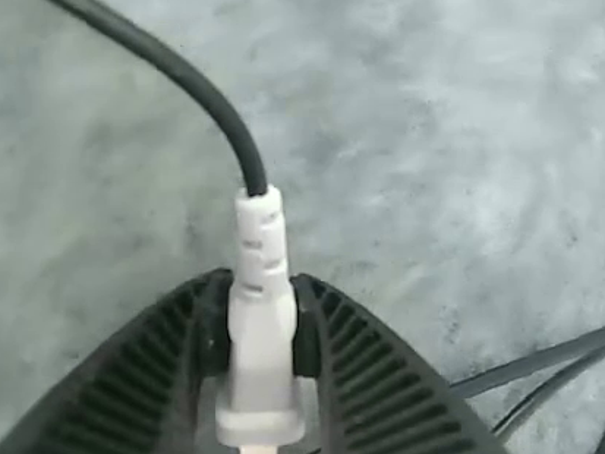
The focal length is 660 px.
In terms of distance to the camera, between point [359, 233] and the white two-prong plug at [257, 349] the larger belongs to point [359, 233].
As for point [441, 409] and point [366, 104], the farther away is point [366, 104].
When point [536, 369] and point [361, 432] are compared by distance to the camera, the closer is point [361, 432].
